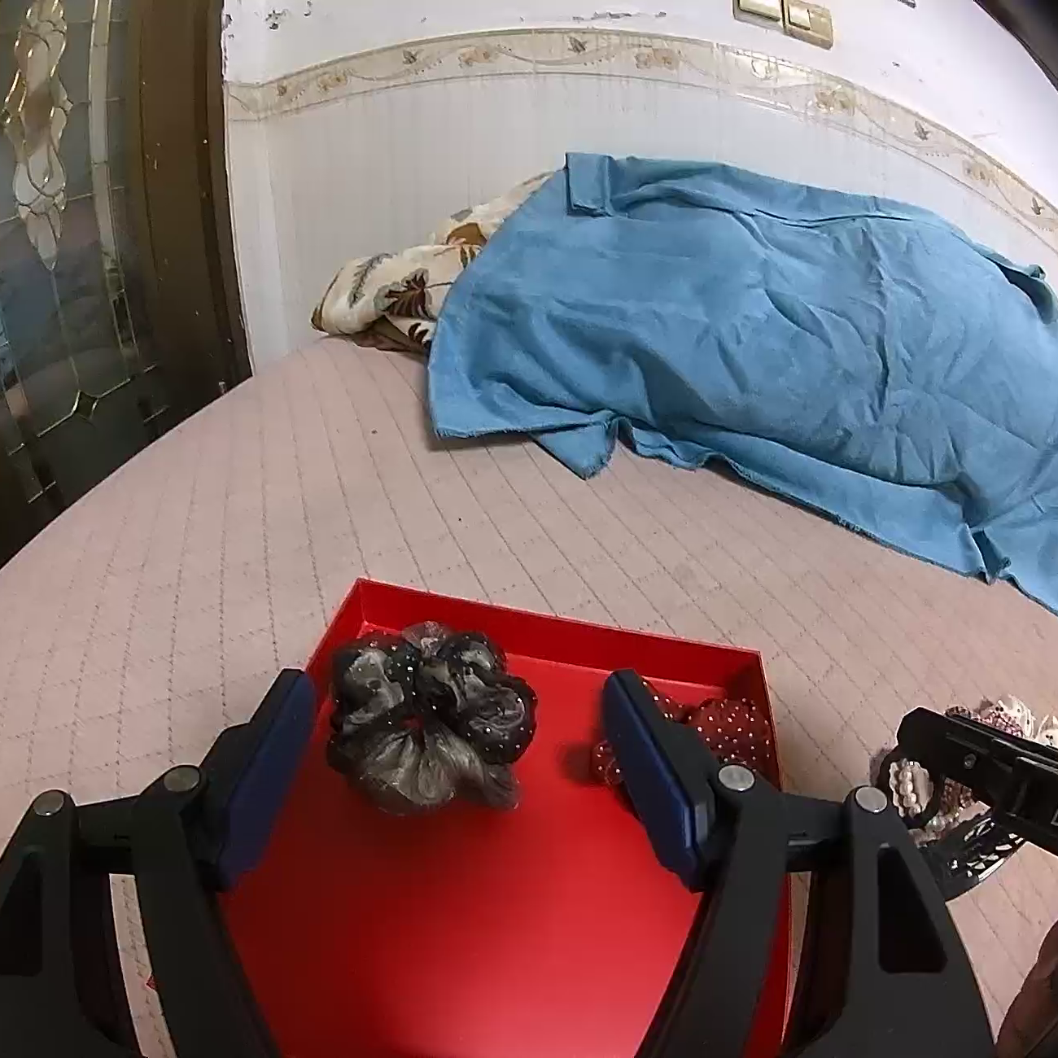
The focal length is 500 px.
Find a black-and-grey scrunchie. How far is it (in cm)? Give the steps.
Pixel: (433, 725)
Edge pixels: (330, 713), (536, 724)
Size in the image = sqrt((536 - 330)^2 + (724 - 713)^2) = 206 px
Actual size ≈ 9.1 cm
Depth = focal length * actual size / size in the image = 500 * 9.1 / 206 = 22.1 cm
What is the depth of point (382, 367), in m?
0.607
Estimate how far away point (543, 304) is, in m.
0.487
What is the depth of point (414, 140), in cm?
67.8
